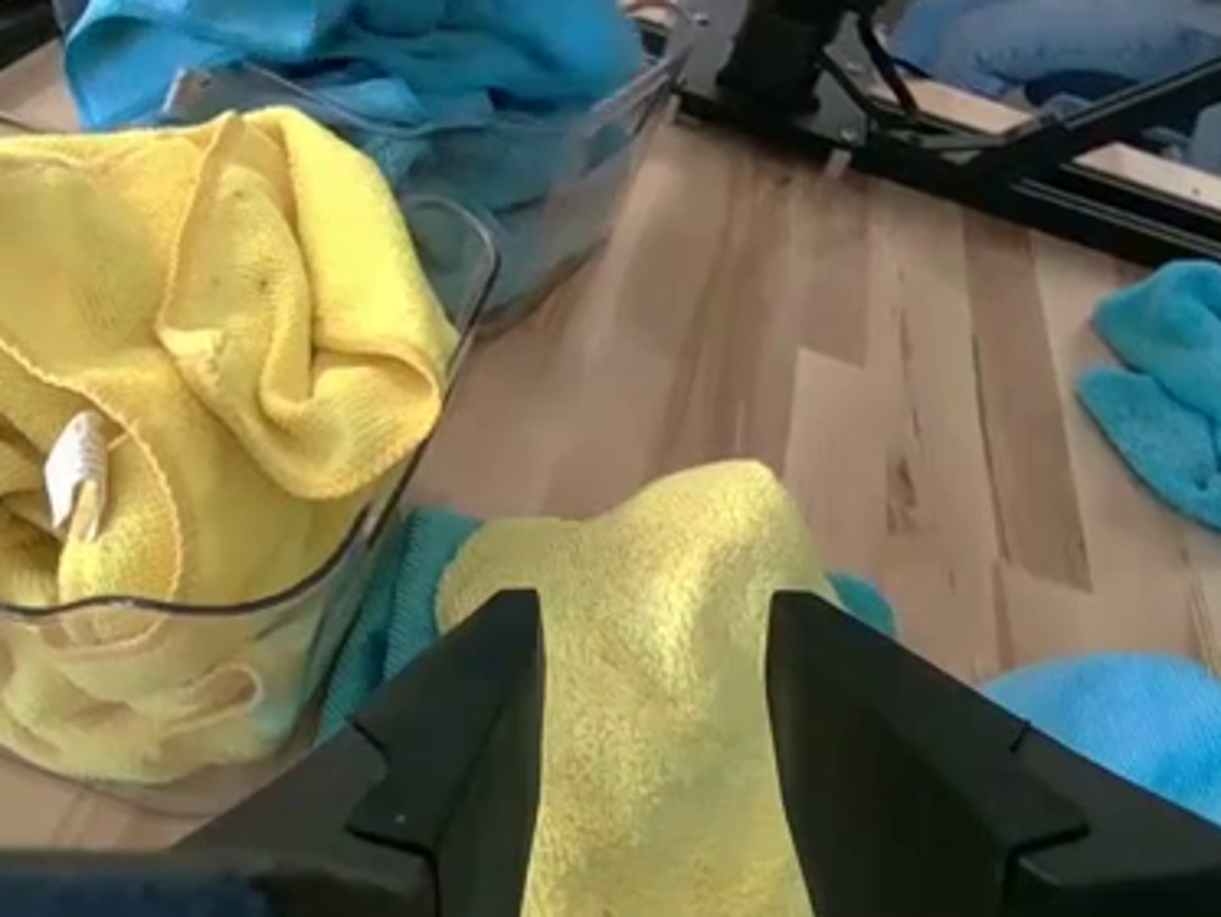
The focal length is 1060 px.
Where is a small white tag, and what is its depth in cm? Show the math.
Position in the image: (80, 463)
Opposite edges: (75, 420), (75, 535)
Size in pixels = 535 − 420 = 115 px
Physical size ≈ 2.2 cm
Distance from the camera = focal length × physical size / size in pixels = 1060 × 2.2 / 115 = 20.3 cm
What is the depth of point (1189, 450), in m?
0.48
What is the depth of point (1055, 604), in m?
0.42
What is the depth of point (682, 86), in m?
0.64
